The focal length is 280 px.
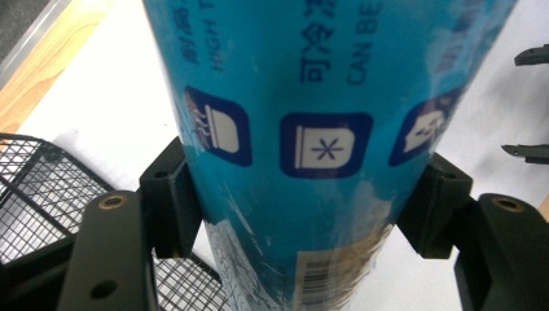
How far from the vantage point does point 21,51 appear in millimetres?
312

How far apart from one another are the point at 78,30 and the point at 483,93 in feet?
1.476

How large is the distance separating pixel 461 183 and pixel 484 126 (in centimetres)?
28.7

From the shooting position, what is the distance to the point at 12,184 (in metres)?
0.272

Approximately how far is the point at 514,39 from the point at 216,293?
0.419m

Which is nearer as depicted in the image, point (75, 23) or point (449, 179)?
point (449, 179)

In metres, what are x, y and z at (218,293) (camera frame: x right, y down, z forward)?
(-0.059, 0.145, 0.294)

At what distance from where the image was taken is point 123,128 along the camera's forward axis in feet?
0.999

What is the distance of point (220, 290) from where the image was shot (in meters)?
0.295

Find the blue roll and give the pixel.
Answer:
(324, 130)

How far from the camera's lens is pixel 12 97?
309 millimetres

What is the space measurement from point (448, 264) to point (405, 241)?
5.1 centimetres

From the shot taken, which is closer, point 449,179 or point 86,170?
point 449,179

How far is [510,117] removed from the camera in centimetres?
29.7

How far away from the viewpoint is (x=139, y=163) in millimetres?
302

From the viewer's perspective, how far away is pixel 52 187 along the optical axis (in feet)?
0.970

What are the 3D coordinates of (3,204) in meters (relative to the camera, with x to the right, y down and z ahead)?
(-0.291, 0.052, 0.300)
